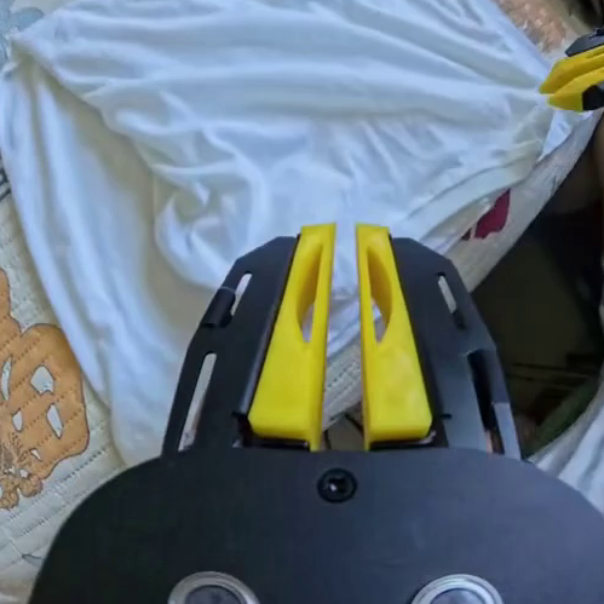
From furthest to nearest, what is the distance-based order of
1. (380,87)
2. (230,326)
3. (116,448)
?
1. (380,87)
2. (116,448)
3. (230,326)

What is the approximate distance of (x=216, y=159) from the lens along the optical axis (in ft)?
0.705

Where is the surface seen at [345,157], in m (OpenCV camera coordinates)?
(0.030, -0.102, 0.226)

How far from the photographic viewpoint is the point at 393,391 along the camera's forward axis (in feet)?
0.234

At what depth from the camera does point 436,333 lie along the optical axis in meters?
0.080

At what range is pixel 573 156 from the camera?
0.303m

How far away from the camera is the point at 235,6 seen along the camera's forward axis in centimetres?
21.6

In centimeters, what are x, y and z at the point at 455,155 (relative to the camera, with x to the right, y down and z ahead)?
(12.5, -11.6, 23.9)

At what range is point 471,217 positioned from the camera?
24.9cm

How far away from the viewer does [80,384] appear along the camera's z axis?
19.6 cm

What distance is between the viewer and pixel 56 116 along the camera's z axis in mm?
191

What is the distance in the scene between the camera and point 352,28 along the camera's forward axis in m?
0.233

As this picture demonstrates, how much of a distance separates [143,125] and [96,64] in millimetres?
73

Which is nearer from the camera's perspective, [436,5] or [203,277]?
[203,277]

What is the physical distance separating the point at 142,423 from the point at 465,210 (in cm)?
28.0

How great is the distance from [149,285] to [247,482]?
0.174 meters

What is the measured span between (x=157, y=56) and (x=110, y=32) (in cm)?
5.8

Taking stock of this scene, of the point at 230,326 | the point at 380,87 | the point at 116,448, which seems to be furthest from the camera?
the point at 380,87

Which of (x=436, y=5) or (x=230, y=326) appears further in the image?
(x=436, y=5)

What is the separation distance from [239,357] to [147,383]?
0.151 m

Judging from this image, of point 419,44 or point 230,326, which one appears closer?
point 230,326

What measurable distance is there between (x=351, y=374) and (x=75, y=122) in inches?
10.47

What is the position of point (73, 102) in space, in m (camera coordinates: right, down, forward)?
(-0.177, -0.133, 0.192)
